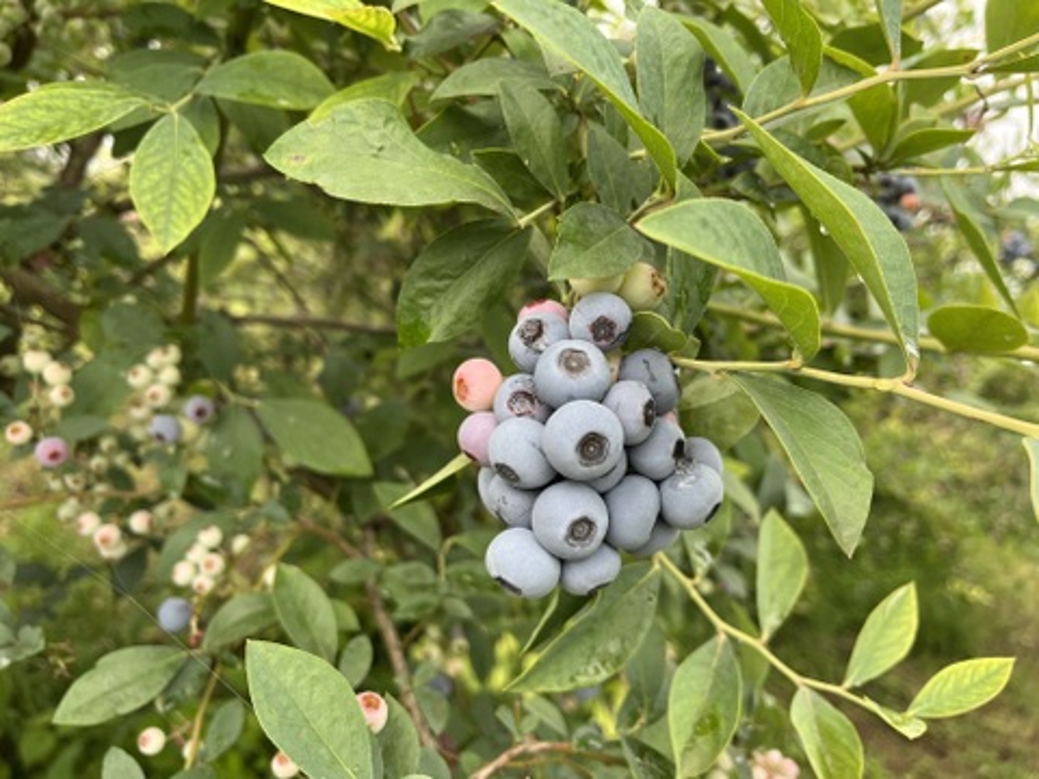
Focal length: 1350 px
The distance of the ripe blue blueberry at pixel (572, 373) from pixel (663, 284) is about 35 millimeters.
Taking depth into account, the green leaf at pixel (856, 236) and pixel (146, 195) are 162 millimeters apart.
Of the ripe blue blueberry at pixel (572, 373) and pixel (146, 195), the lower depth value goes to the ripe blue blueberry at pixel (572, 373).
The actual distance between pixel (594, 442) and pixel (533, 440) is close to 14 millimeters.
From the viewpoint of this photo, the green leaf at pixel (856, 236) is 241 millimeters away.
